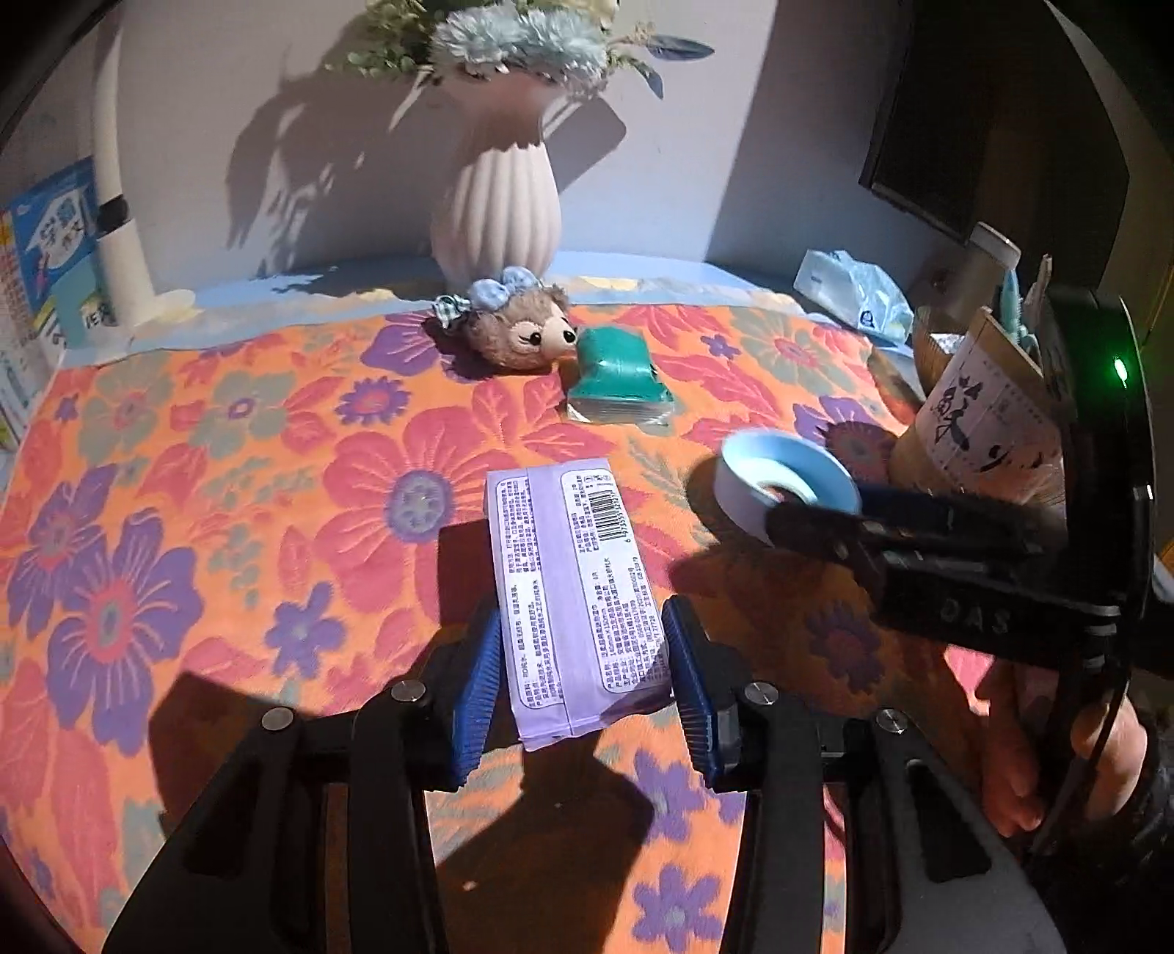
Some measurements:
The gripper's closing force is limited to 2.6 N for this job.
Say which is more distant from the camera: the lilac tissue pack at [576, 581] or the teal pouch at [618, 375].
Answer: The teal pouch is the farther one.
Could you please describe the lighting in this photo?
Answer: Bright directional light with strong shadows
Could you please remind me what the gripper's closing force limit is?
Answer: The closing force is limited to 2.6 N.
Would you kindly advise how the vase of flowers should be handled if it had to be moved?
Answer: Hold it firmly around its body and keep it upright so that it doesn't tip over.
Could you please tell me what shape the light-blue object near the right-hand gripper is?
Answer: It is a round ring with a hole in the middle.
